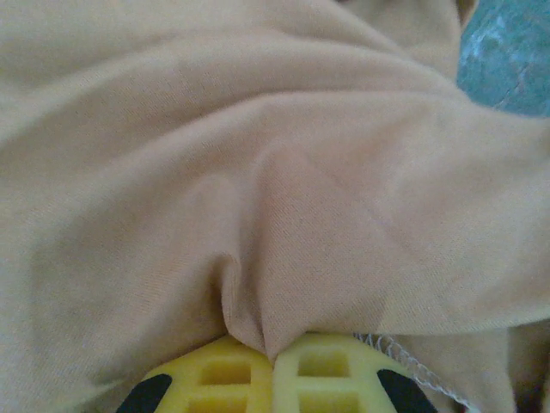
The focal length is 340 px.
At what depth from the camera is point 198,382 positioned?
6.1 centimetres

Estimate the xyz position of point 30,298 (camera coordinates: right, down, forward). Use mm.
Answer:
(-51, 19, 71)

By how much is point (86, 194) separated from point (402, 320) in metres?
0.07

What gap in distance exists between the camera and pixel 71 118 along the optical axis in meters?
0.08

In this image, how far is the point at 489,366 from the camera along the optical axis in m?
0.09

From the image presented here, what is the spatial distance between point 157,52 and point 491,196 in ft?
0.31

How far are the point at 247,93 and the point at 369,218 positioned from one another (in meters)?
0.04

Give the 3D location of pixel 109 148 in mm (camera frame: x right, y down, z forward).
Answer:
(-39, -14, 81)

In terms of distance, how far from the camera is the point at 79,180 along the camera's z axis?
3.05 inches

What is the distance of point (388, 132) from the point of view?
9.0cm

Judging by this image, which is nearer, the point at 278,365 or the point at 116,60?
the point at 278,365

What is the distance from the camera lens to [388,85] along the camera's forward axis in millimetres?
98

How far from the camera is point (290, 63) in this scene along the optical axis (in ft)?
0.30

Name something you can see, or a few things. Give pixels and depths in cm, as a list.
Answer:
- t-shirt (258,172): 8.3 cm

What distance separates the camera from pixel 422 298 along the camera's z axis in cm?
7.3

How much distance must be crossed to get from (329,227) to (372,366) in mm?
30
